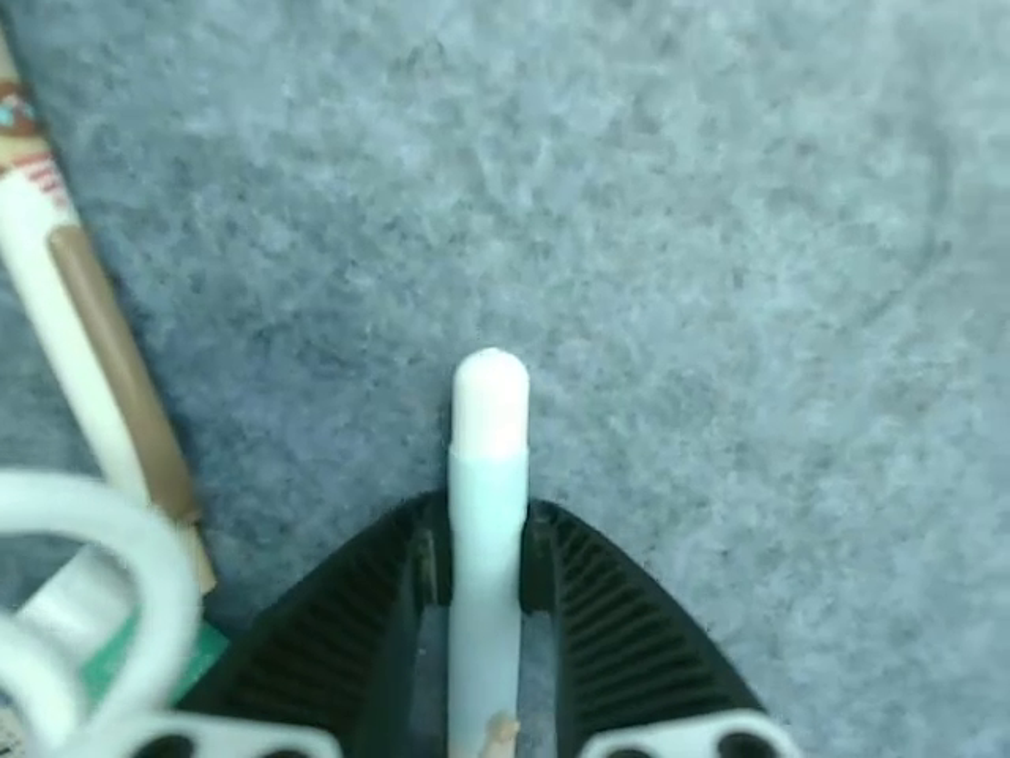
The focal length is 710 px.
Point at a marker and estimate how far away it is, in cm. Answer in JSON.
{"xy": [490, 450], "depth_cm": 10.6}
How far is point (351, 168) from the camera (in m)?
0.102
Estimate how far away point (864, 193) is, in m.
0.103
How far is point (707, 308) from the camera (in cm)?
10.9
